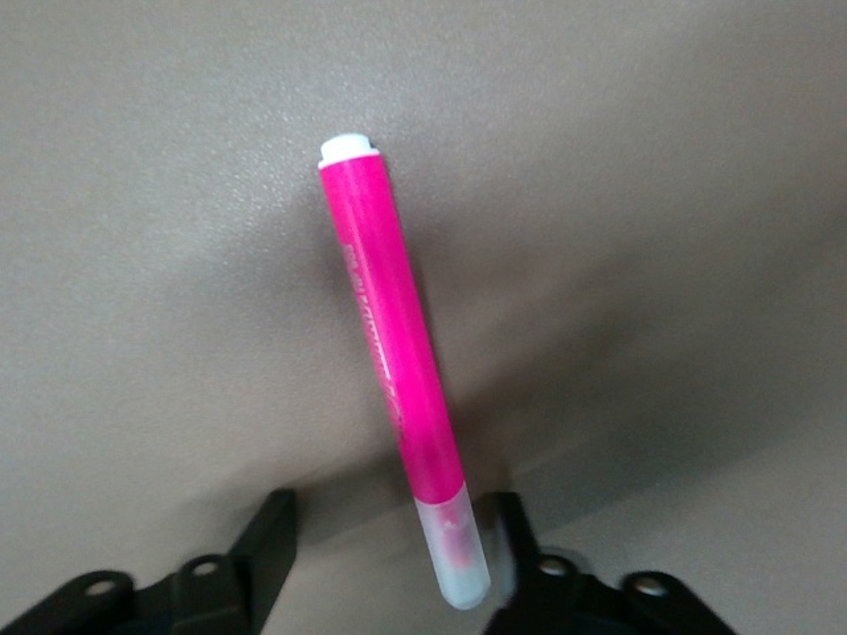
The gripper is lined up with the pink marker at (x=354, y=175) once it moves 0.6 centimetres to the left and 9.9 centimetres up.
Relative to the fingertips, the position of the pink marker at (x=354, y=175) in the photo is higher.
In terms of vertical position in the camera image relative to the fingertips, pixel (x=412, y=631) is further down.
